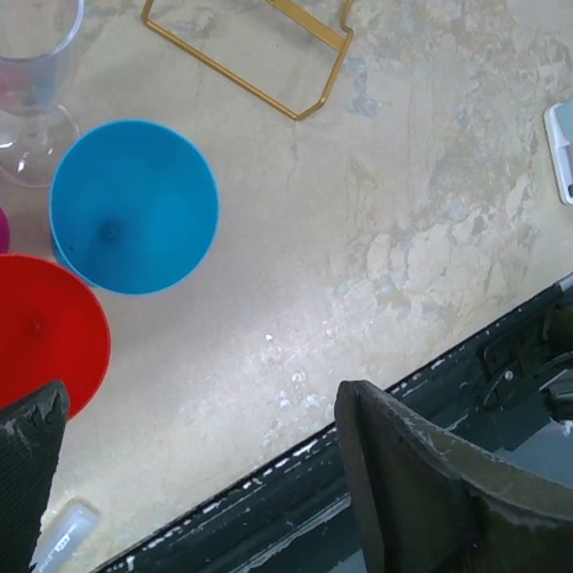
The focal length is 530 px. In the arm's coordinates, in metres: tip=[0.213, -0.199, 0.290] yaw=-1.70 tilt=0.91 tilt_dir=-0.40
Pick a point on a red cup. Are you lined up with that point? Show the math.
Red cup: at (35, 332)
Going straight down, the gripper lands at: (113, 343)
Error right in the image ≈ -0.055 m
Error up in the image ≈ 0.011 m
Image right, in the arm's axes = (cos(yaw), sin(yaw)) = (cos(-1.70), sin(-1.70)) = (-0.129, -0.992)
Image up, in the arm's axes = (-sin(yaw), cos(yaw)) = (0.992, -0.129)
Move = error right × image right + error up × image up = -0.055 × (-0.129, -0.992) + 0.011 × (0.992, -0.129) = (0.018, 0.053) m
Target = tip + move = (0.213, -0.199) + (0.018, 0.053) = (0.231, -0.146) m
Distance to move = √(0.018² + 0.053²) = 0.056 m
Lined up (within 0.02 m)? 0.056 ≥ 0.02, so no
